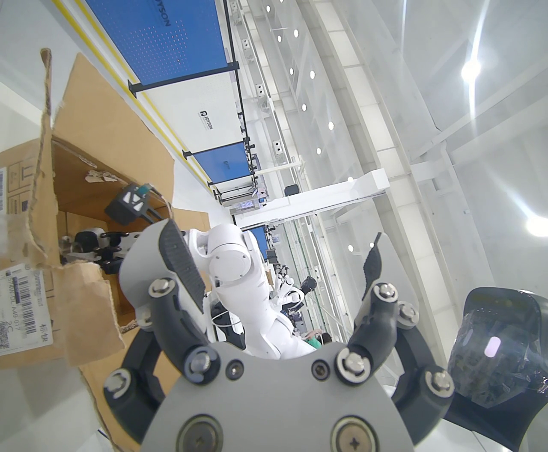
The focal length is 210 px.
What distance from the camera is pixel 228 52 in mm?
2033

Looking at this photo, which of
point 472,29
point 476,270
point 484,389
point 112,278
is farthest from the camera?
point 476,270

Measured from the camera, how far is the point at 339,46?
512.8 centimetres

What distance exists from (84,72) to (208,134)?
3.15 meters

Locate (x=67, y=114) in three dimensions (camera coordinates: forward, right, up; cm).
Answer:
(22.3, -25.2, 13.3)

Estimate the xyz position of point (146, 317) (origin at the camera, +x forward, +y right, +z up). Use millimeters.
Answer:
(79, -53, -37)

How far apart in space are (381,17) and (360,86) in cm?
149.1

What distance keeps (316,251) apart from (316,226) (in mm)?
923

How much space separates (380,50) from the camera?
460.5 centimetres

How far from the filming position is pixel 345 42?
16.971ft

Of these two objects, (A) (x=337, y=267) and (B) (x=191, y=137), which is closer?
(B) (x=191, y=137)

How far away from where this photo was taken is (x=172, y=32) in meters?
1.65

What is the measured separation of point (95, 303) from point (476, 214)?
218.29 inches

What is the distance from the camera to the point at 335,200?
229.70 inches

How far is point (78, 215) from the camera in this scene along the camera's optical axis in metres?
0.41

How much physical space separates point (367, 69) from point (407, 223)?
13.353ft

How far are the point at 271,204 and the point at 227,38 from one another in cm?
423.1

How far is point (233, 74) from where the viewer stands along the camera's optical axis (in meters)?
2.23

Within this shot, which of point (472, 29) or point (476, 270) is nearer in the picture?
point (472, 29)

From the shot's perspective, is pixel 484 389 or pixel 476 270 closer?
pixel 484 389

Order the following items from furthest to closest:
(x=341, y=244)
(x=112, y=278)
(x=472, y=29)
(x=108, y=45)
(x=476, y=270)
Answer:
(x=341, y=244) > (x=476, y=270) > (x=472, y=29) > (x=108, y=45) > (x=112, y=278)

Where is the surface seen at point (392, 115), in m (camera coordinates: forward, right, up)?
(4.887, 2.789, 2.722)

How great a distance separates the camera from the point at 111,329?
0.433ft
